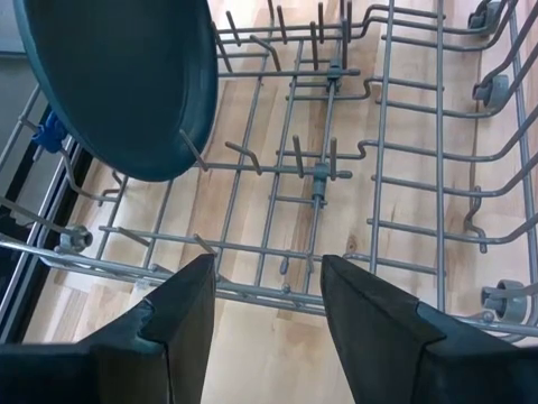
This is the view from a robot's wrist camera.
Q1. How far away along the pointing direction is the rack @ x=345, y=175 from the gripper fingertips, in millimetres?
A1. Estimated 191 millimetres.

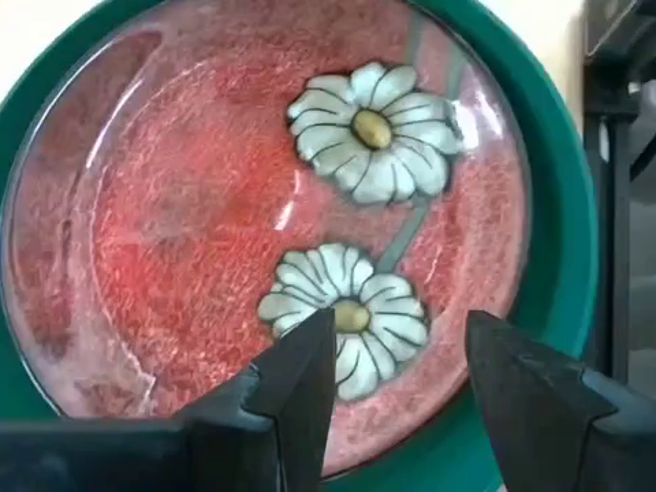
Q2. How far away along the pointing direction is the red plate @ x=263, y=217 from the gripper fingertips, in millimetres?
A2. Estimated 95 millimetres.

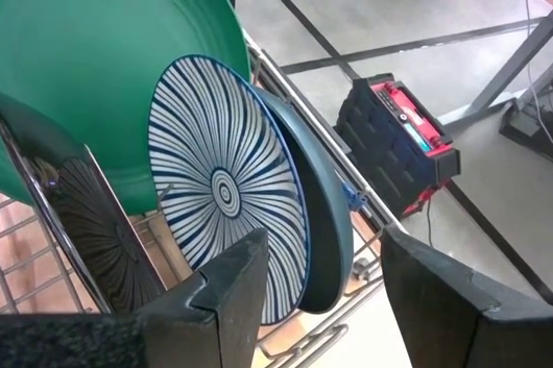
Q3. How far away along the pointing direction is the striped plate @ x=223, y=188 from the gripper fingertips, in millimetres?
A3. Estimated 164 millimetres.

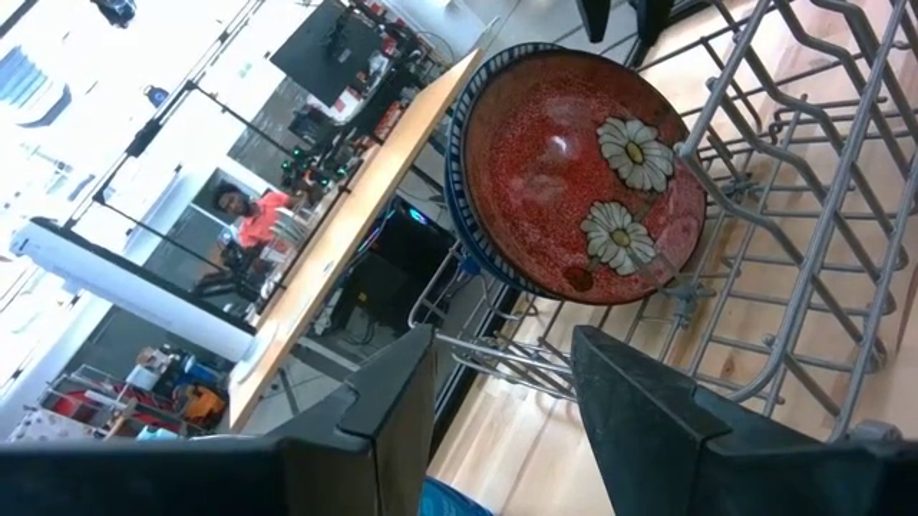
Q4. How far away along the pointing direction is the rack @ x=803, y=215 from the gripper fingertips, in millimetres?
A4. Estimated 222 millimetres.

